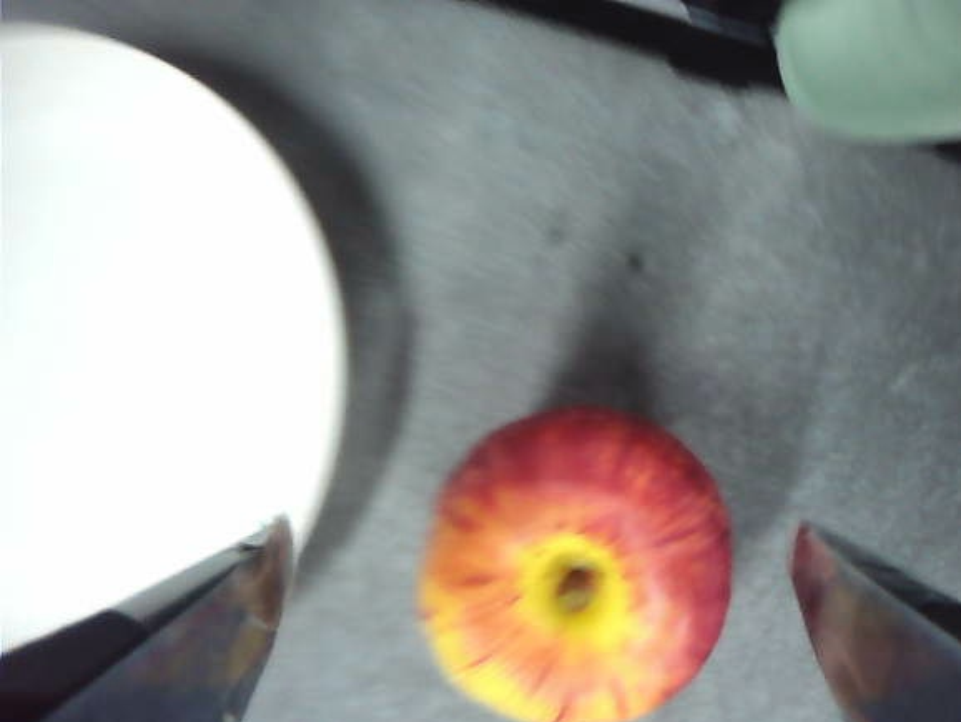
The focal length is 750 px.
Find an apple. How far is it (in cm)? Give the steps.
Position in the image: (574, 591)
Opposite edges: (423, 568), (730, 568)
Size in pixels = 730 - 423 = 307 px
Real size: about 6.4 cm
Depth = focal length * real size / size in pixels = 750 * 6.4 / 307 = 15.6 cm
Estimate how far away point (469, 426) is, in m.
0.218
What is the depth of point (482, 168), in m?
0.221
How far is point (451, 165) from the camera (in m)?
0.222
